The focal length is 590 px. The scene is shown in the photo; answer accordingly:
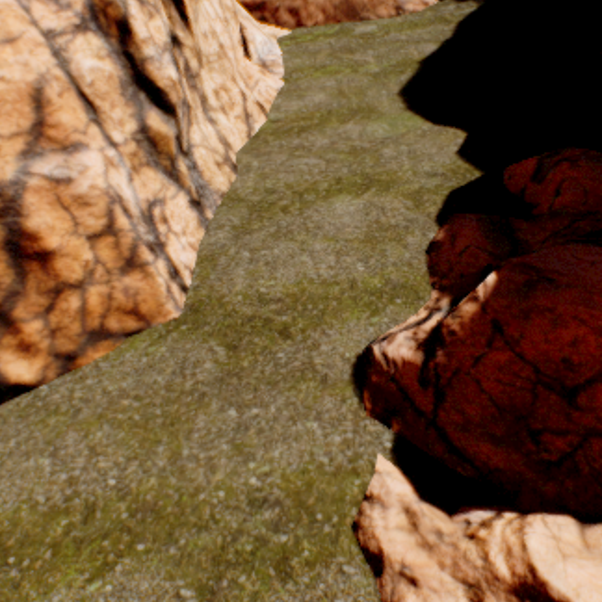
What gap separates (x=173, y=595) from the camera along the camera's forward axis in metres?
5.86

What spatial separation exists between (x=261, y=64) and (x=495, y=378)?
12220 mm

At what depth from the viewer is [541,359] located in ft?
20.2

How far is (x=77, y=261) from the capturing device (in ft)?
27.0

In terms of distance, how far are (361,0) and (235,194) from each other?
1112 centimetres

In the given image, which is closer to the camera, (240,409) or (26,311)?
(240,409)

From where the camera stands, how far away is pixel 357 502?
6.21 meters

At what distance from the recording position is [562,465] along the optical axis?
6000 millimetres

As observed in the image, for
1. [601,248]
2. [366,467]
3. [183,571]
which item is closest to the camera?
[183,571]

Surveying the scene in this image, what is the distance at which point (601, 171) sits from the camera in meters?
8.64

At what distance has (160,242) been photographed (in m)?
8.96

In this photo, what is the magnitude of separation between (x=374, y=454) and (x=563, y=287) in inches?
108

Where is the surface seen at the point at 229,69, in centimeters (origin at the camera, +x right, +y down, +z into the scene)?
(-147, -493, 1240)

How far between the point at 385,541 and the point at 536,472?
5.62 ft

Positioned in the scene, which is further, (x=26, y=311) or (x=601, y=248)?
(x=26, y=311)

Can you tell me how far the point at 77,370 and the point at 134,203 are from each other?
2411mm

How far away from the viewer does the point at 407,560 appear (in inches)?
219

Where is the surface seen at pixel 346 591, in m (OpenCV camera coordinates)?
(0.45, 2.58, 5.61)

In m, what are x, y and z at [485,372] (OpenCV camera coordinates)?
(2.05, 0.76, 6.43)

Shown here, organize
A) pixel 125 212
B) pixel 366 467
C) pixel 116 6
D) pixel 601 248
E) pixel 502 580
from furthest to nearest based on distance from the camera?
pixel 116 6
pixel 125 212
pixel 601 248
pixel 366 467
pixel 502 580

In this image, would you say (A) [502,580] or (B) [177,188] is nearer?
(A) [502,580]

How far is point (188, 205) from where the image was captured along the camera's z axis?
1003 cm

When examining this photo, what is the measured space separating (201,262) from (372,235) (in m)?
2.75
